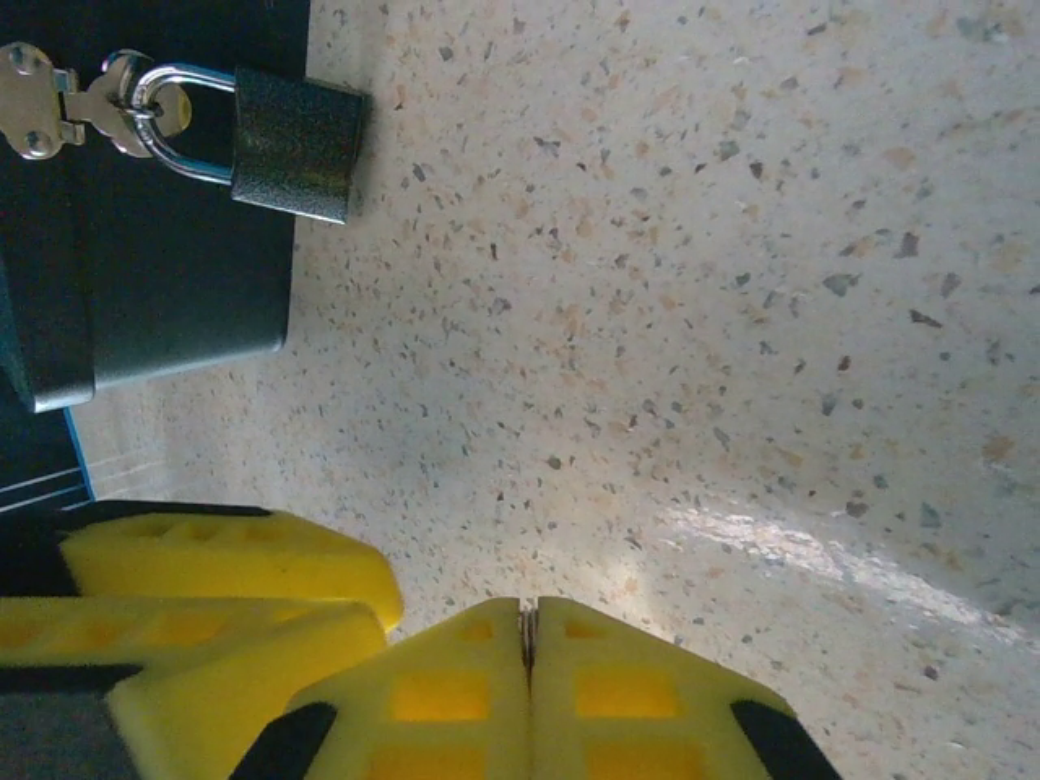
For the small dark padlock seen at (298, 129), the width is 29 mm.
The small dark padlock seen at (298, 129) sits 147 mm from the camera.
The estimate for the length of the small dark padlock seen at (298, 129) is 50 mm.
